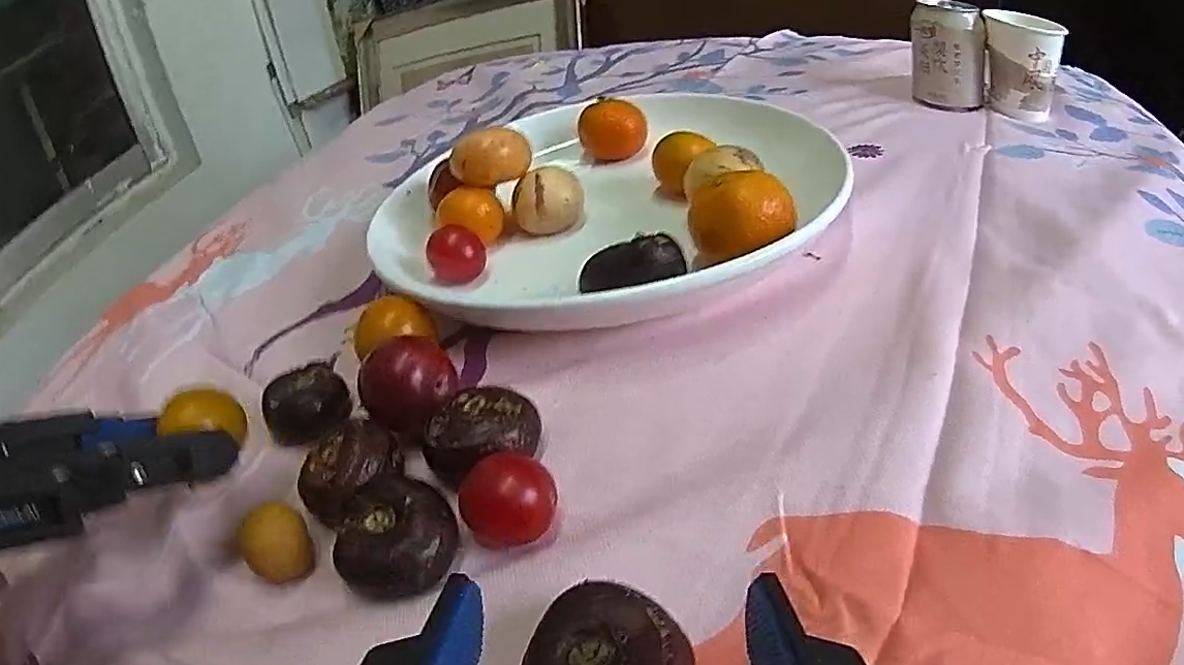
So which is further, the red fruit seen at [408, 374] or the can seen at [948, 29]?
can
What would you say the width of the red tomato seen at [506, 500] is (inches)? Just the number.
1.2
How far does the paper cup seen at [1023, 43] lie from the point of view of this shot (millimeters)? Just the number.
345
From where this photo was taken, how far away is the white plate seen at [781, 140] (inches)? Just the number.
13.3
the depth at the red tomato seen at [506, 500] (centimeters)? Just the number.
18.3
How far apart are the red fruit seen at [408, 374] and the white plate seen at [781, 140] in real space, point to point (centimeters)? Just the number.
25.5
